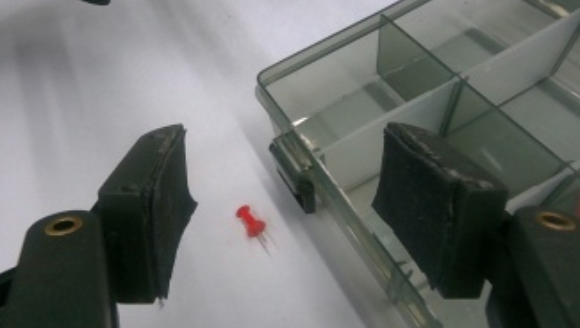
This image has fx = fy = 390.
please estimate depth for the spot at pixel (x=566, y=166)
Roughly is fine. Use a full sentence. The range from the camera to the spot at pixel (x=566, y=166) is 13 centimetres.
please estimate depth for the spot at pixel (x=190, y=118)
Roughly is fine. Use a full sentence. The range from the camera to the spot at pixel (x=190, y=118) is 21 centimetres.
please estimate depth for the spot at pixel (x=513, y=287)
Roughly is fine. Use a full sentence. The range from the camera to the spot at pixel (x=513, y=287) is 6 centimetres.
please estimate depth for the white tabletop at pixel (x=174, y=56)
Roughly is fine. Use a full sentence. The range from the camera to the white tabletop at pixel (x=174, y=56) is 24 centimetres.
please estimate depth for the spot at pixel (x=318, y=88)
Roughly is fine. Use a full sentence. The range from the camera to the spot at pixel (x=318, y=88) is 19 centimetres.
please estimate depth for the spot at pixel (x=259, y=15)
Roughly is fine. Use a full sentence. The range from the camera to the spot at pixel (x=259, y=15) is 25 centimetres.
